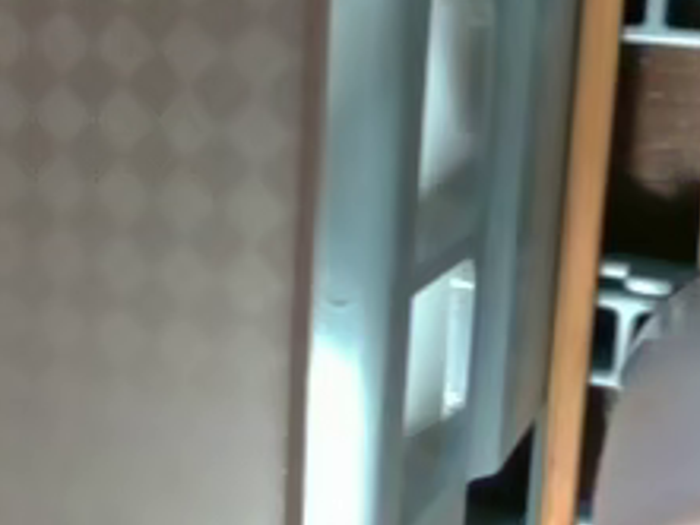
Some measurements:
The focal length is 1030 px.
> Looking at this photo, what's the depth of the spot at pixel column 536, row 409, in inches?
7.7 in.
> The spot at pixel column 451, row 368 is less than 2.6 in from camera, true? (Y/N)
N.
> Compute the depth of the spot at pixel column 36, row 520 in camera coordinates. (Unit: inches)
11.1 in.
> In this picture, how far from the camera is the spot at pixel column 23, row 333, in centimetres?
27.1 cm.
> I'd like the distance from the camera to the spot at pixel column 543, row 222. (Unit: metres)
0.183 m.
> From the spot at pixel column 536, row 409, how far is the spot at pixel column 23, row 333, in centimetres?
14.0 cm.
